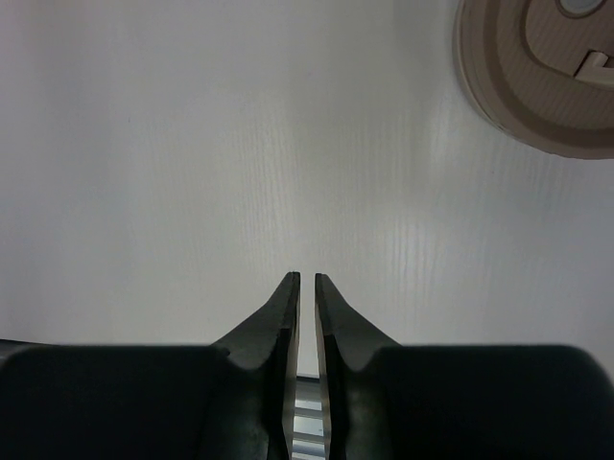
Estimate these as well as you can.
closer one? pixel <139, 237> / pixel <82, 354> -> pixel <82, 354>
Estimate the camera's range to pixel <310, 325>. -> 29.7 centimeters
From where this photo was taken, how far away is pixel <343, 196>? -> 25.6 centimeters
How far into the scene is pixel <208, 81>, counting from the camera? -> 24.9 centimeters
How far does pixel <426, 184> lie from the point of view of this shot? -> 24.2 centimeters
